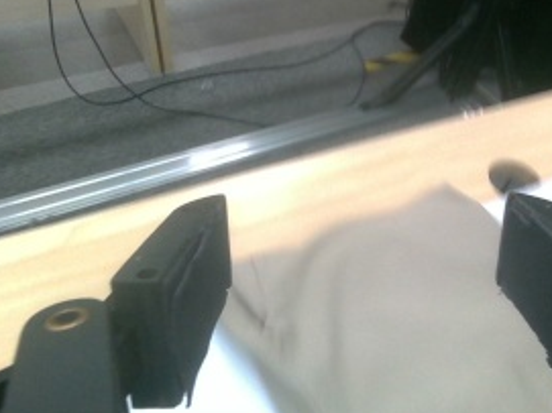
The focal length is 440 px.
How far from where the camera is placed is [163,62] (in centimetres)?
142.1

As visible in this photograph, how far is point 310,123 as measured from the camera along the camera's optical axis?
1.353 meters

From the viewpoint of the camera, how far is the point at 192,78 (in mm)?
1453

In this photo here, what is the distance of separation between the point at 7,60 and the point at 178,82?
1.723 feet

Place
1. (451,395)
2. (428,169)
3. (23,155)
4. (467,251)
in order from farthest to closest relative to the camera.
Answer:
(23,155) > (428,169) > (467,251) > (451,395)

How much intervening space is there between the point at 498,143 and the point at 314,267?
23.3 cm

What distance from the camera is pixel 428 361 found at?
235 mm

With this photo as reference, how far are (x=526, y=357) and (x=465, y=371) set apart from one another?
40 millimetres

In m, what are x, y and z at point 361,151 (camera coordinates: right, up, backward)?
(0.073, 0.046, -0.365)

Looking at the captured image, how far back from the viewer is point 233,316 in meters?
0.247

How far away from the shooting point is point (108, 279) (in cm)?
28.3

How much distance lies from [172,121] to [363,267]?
1151mm

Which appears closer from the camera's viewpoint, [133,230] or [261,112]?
[133,230]

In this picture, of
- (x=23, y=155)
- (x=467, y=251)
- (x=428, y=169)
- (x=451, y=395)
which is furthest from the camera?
(x=23, y=155)

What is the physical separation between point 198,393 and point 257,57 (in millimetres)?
1465

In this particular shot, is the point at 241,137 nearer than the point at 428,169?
No

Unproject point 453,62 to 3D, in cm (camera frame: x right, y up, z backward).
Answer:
(59.1, 48.2, -140.3)

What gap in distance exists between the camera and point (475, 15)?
49.32 inches

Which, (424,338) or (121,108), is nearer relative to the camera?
(424,338)

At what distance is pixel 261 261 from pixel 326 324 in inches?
2.73

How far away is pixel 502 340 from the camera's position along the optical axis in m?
0.244

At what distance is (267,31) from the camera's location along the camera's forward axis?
5.442ft

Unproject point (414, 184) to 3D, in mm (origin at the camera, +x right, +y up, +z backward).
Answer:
(112, 18, -346)
